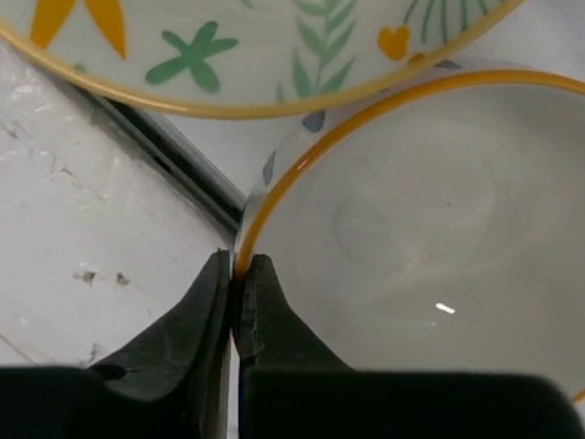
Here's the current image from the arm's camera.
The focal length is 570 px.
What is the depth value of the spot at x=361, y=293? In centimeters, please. 17.8 cm
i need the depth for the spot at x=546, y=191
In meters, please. 0.161 m
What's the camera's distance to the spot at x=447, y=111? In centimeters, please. 14.8 cm
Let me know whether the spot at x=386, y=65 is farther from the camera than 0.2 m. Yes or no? no
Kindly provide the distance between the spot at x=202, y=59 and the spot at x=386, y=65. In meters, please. 0.032 m
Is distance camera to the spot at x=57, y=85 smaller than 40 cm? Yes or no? yes
